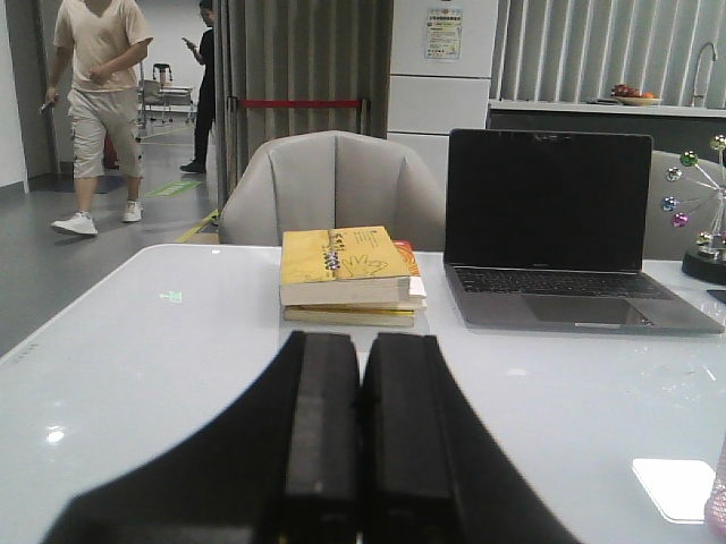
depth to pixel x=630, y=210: 838 millimeters.
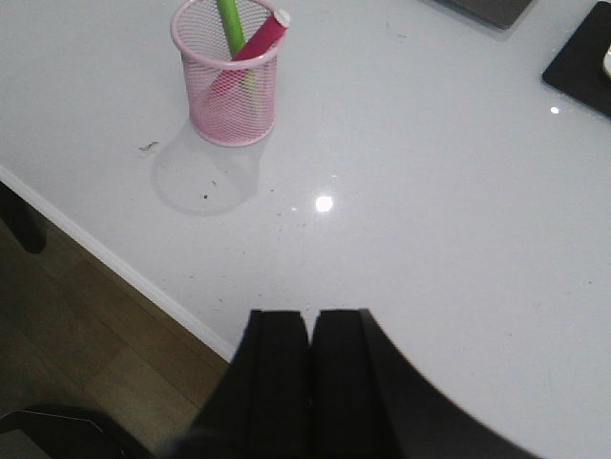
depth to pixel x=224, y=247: 384 millimeters.
